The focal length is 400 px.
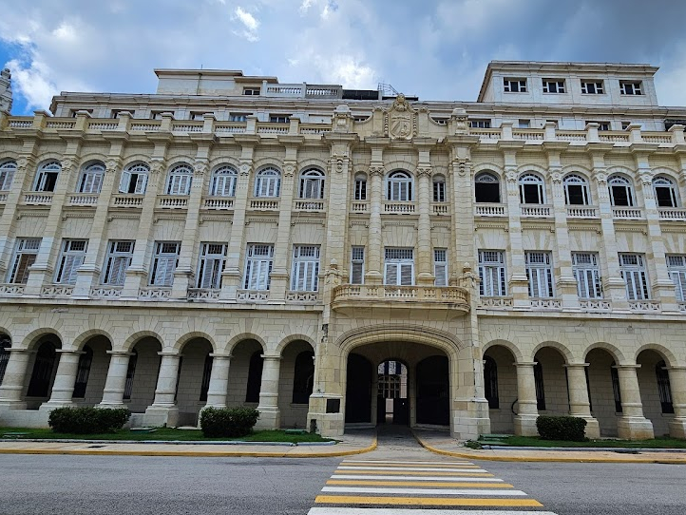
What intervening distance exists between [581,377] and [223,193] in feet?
72.7

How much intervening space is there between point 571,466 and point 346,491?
8299 mm

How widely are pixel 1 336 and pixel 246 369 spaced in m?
13.1

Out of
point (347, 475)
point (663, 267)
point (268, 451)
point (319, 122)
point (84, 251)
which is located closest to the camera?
point (347, 475)

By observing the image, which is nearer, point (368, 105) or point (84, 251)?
point (84, 251)

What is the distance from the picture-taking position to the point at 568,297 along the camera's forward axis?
20.2m

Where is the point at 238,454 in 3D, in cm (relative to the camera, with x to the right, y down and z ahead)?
(-348, 672, 1352)

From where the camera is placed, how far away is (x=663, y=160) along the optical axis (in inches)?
916

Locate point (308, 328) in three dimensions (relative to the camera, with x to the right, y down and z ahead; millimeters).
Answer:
(-1712, 3728, 20939)

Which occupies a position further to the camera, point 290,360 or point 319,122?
point 319,122

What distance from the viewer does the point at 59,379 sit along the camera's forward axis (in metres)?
21.3

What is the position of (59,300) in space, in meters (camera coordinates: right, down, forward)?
(-14.60, 2.37, 22.37)

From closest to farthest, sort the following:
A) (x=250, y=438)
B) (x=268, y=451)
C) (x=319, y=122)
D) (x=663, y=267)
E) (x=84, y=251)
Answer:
(x=268, y=451)
(x=250, y=438)
(x=663, y=267)
(x=84, y=251)
(x=319, y=122)

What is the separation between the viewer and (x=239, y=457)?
13312 millimetres

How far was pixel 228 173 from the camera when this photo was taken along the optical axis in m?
25.7

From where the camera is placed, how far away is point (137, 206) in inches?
977

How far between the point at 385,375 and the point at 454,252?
374 inches

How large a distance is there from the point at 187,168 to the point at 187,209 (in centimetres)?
309

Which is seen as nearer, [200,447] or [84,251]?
[200,447]

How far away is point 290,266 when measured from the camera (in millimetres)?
22842

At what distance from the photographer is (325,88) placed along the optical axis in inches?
1474

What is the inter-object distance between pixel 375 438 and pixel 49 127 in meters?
27.0

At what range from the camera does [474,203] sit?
2289cm
